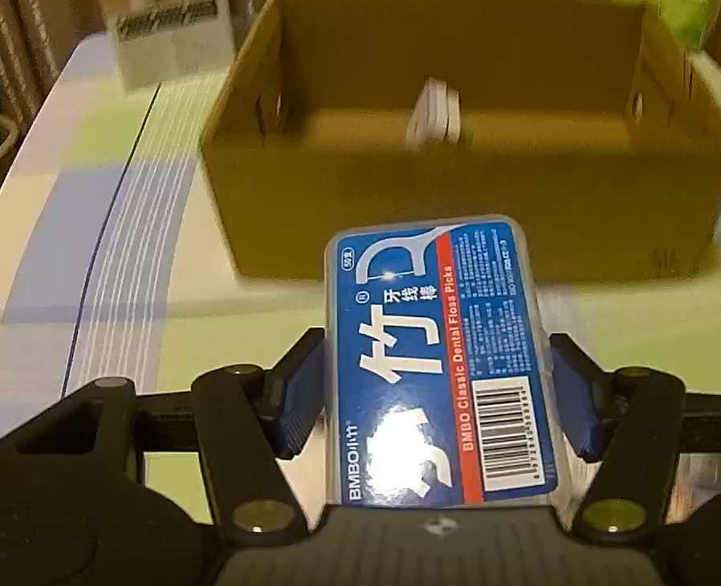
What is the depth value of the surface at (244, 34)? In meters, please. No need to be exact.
Approximately 0.66 m.

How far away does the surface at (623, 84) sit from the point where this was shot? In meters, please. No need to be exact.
Approximately 0.49 m.

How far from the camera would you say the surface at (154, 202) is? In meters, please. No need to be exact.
Approximately 0.49 m.

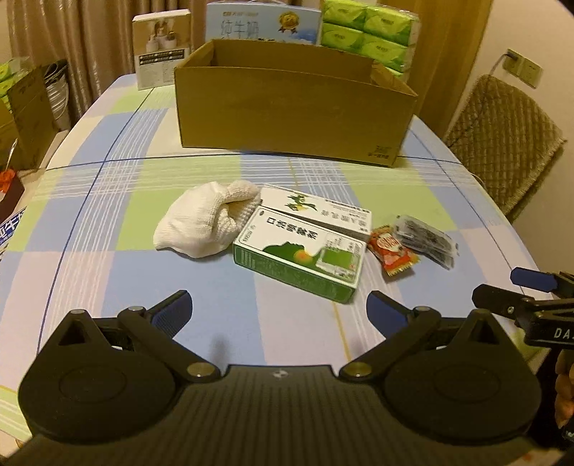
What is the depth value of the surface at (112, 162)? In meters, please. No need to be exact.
Approximately 0.34 m.

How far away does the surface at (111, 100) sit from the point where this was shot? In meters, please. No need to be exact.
Approximately 0.48 m.

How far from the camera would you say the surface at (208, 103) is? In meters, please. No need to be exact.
Approximately 0.32 m.

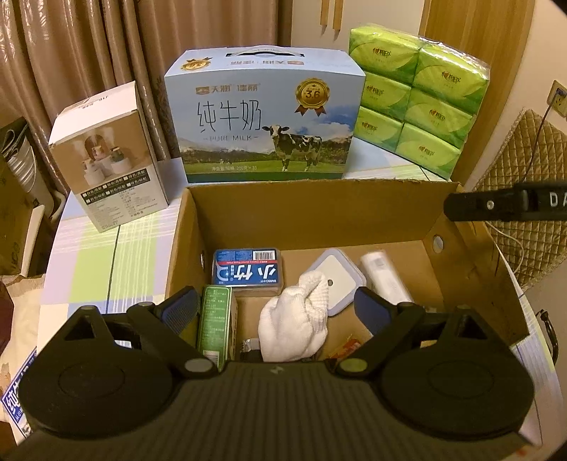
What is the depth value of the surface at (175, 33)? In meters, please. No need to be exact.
Approximately 0.85 m.

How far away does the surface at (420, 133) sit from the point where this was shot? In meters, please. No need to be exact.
Approximately 0.44 m.

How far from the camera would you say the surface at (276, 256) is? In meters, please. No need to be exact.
Approximately 0.32 m.

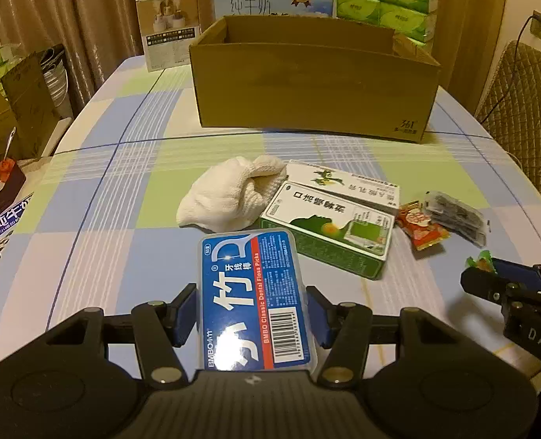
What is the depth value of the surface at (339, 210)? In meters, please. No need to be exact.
Approximately 0.26 m.

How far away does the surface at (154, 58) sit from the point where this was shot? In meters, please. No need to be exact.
Approximately 0.55 m.

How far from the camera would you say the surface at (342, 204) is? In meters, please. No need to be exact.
Approximately 0.27 m.

